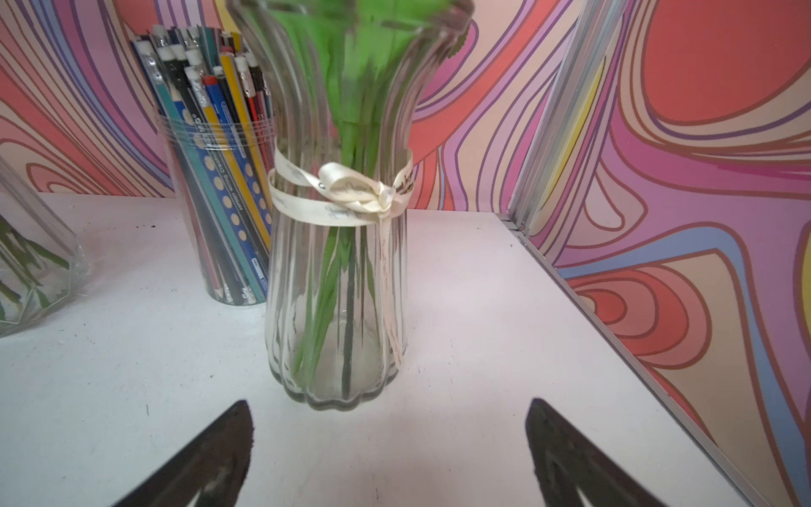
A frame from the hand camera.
Relative to where the jaws point in the wrist view, the cream ribbon is 5.2 cm up.
For a straight-on approach to the pencil jar at (218,155), shift the end effector 12.0 cm left and 5.7 cm up.
Measured along the approach axis, the fingertips are short of the pencil jar at (218,155) by 13.7 cm.
For alignment with the cream ribbon, the direction of travel is left.
